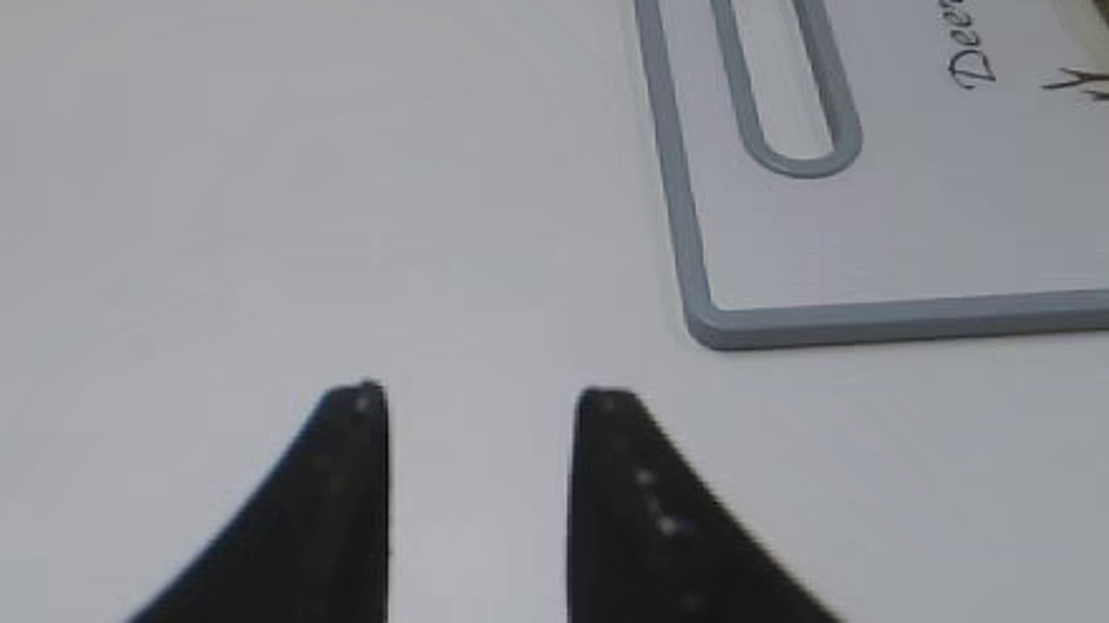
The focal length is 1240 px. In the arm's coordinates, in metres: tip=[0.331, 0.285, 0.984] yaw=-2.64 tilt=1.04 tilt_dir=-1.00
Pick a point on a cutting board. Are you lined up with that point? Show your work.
Cutting board: pixel (729, 220)
Spot straight below the gripper: below the picture
Error right in the picture ≈ 0.060 m
Error up in the picture ≈ 0.179 m
Picture right, in the arm's axes = (cos(yaw), sin(yaw)) = (cos(-2.64), sin(-2.64)) = (-0.877, -0.481)
Picture up, in the arm's axes = (-sin(yaw), cos(yaw)) = (0.481, -0.877)
Move = error right × picture right + error up × picture up = 0.060 × (-0.877, -0.481) + 0.179 × (0.481, -0.877) = (0.033, -0.186) m
Target = tip + move = (0.331, 0.285) + (0.033, -0.186) = (0.364, 0.099) m
Length of the move = √(0.033² + (-0.186)²) = 0.189 m
Lined up (within 0.02 m)? 0.189 ≥ 0.02, so no
